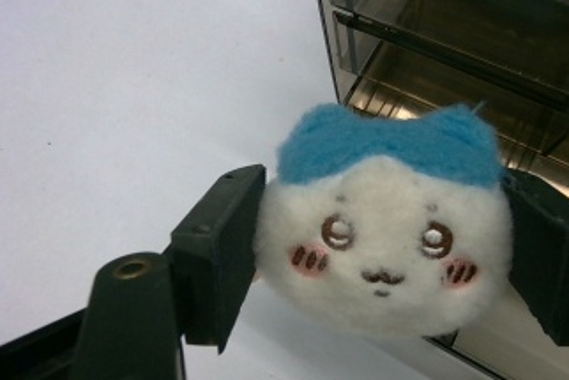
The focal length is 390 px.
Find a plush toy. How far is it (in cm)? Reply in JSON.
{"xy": [384, 232], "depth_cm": 6.6}
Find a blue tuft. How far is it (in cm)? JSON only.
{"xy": [442, 144], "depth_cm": 7.0}
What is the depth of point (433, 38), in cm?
10.8
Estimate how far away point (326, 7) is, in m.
0.116
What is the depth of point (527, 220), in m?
0.075
